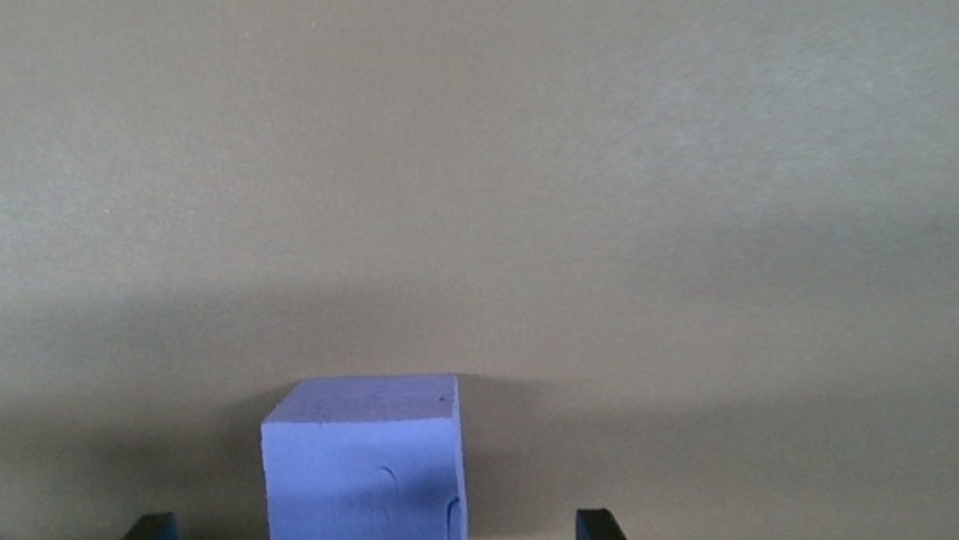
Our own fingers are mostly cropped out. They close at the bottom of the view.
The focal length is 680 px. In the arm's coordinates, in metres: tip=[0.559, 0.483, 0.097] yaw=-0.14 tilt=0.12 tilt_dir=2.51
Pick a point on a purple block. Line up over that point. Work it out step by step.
Purple block: pixel (362, 453)
Going straight down, the gripper lands at: (398, 468)
Error right in the picture ≈ -0.012 m
Error up in the picture ≈ 0.004 m
Picture right, in the arm's axes = (cos(yaw), sin(yaw)) = (cos(-0.14), sin(-0.14)) = (0.990, -0.140)
Picture up, in the arm's axes = (-sin(yaw), cos(yaw)) = (0.140, 0.990)
Move = error right × picture right + error up × picture up = -0.012 × (0.990, -0.140) + 0.004 × (0.140, 0.990) = (-0.011, 0.006) m
Goal = tip + move = (0.559, 0.483) + (-0.011, 0.006) = (0.548, 0.489) m
Length of the move = √((-0.011)² + 0.006²) = 0.013 m
Already lined up (within 0.02 m)? 0.013 < 0.02, so yes
